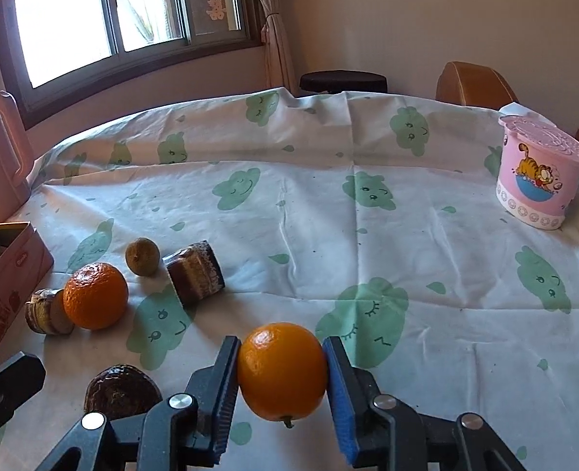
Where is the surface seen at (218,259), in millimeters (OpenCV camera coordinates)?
(-50, 16, 205)

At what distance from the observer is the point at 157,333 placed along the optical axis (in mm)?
159

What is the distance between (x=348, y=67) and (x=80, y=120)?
1967 millimetres

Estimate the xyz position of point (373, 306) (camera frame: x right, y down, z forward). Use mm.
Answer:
(48, 39, 160)

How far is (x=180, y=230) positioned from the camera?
239 mm

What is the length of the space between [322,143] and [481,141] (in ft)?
0.635

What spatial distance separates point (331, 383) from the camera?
0.094 m

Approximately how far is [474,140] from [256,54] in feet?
6.996

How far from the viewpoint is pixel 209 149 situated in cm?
33.9

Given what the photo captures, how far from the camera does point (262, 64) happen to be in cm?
204.9

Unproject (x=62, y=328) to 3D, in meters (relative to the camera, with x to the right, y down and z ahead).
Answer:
(-0.152, 0.057, 0.149)

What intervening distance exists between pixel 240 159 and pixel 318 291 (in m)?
0.213

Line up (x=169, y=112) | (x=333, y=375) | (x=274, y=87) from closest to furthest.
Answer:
(x=333, y=375), (x=169, y=112), (x=274, y=87)

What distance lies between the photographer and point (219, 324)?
0.529ft

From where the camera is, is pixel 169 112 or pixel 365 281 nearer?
pixel 365 281

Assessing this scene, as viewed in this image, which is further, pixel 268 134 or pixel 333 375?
pixel 268 134

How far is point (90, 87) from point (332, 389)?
1.468 metres

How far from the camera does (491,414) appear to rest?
10.2cm

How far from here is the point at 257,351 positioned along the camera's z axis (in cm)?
10.0

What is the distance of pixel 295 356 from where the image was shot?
9.7 cm

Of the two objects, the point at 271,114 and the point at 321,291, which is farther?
the point at 271,114

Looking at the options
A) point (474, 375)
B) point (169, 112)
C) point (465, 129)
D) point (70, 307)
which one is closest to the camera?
point (474, 375)

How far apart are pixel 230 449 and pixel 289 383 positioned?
0.173ft
